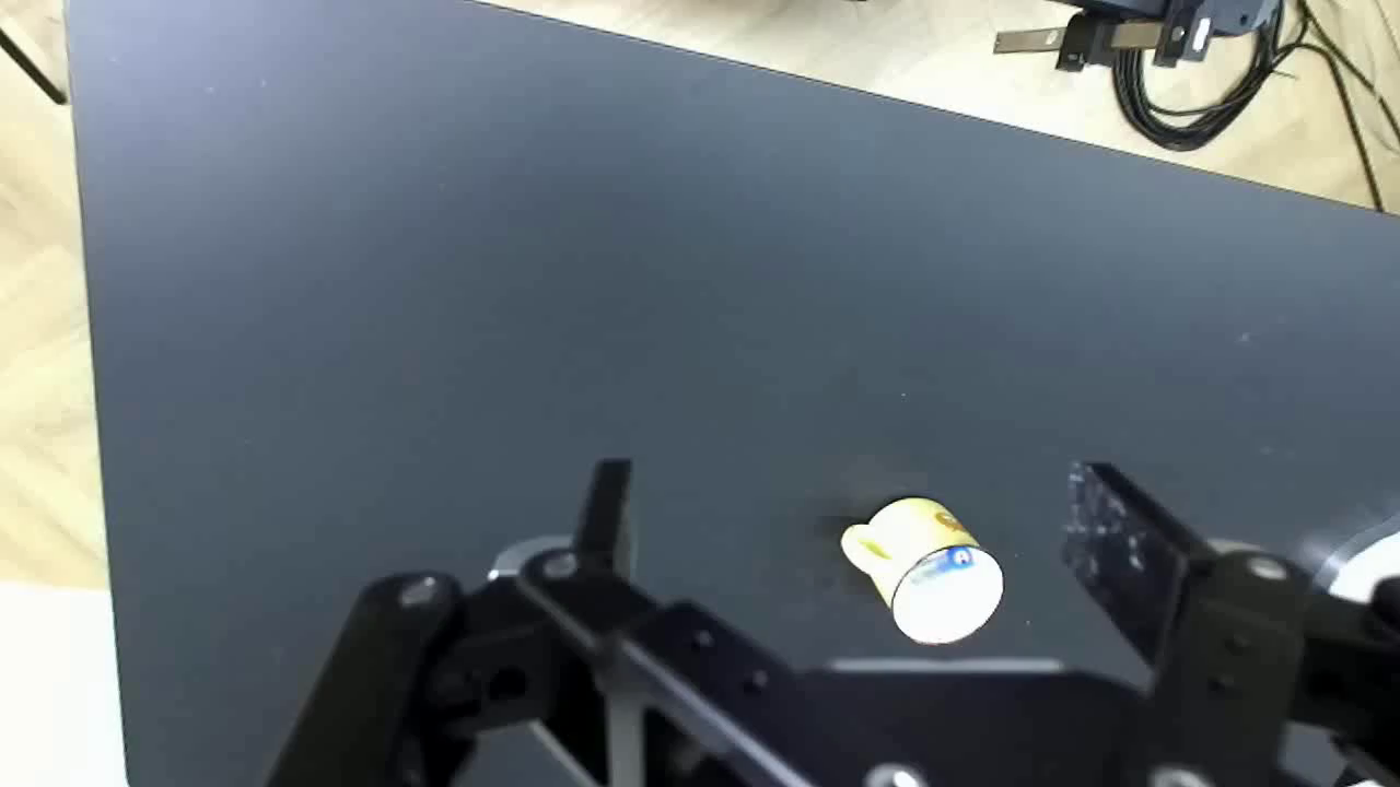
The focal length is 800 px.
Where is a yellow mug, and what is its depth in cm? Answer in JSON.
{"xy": [935, 575], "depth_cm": 63.8}
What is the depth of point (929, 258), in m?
0.61
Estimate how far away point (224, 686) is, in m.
0.66
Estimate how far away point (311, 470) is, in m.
0.60
